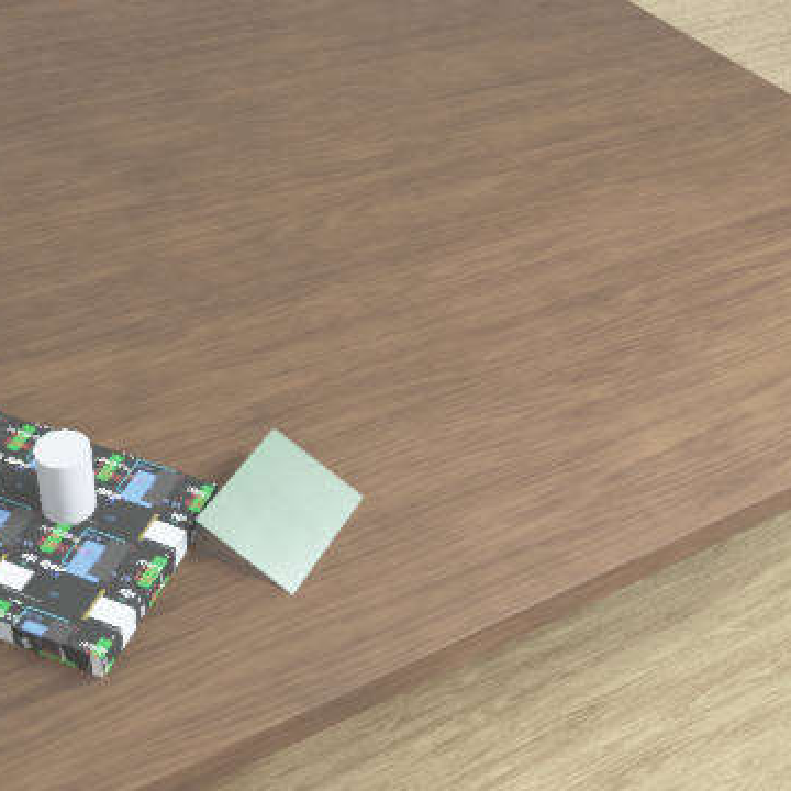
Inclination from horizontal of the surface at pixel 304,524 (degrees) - 22°
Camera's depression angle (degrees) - 41°
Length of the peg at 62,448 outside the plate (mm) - 43 millimetres
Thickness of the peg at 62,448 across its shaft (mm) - 29 millimetres
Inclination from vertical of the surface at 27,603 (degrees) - 90°
